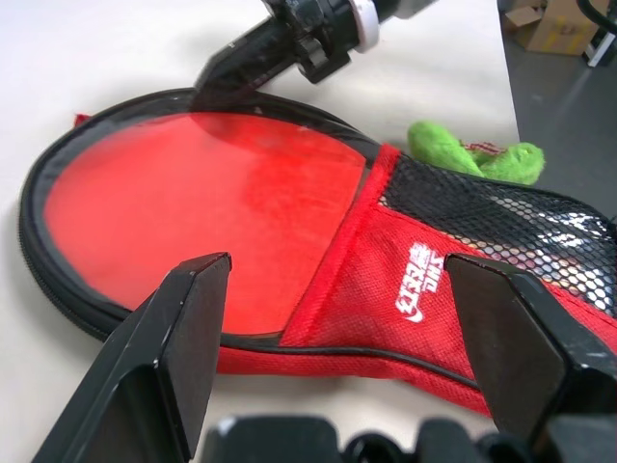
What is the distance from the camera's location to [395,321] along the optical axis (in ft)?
0.470

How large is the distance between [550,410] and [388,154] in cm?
16.1

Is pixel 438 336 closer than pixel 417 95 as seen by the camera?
Yes

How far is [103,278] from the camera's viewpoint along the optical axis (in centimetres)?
15.7

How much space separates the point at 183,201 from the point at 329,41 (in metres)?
0.118

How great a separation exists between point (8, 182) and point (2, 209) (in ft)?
0.075

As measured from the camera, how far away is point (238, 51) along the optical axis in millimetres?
214

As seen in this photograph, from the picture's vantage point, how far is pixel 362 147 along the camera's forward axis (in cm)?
21.8

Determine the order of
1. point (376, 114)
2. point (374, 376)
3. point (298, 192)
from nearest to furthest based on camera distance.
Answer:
1. point (374, 376)
2. point (298, 192)
3. point (376, 114)

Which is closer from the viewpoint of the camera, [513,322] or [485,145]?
[513,322]

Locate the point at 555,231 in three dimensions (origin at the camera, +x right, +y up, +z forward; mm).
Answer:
(113, 1, 174)

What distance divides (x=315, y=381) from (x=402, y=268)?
0.188ft

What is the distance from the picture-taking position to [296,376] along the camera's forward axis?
139 mm

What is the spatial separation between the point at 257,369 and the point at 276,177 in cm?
10.6

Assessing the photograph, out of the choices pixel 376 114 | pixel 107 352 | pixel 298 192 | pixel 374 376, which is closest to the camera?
pixel 107 352

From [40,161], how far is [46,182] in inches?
0.60

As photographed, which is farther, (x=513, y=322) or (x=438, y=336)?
(x=438, y=336)

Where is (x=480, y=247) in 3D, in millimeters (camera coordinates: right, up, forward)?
(76, -6, 171)

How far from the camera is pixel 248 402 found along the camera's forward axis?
142 mm

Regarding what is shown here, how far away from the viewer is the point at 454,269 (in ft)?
0.335

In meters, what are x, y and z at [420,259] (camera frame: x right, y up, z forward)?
(0.047, -0.011, 0.161)

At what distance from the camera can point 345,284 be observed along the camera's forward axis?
0.154 m

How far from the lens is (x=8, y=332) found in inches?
5.83
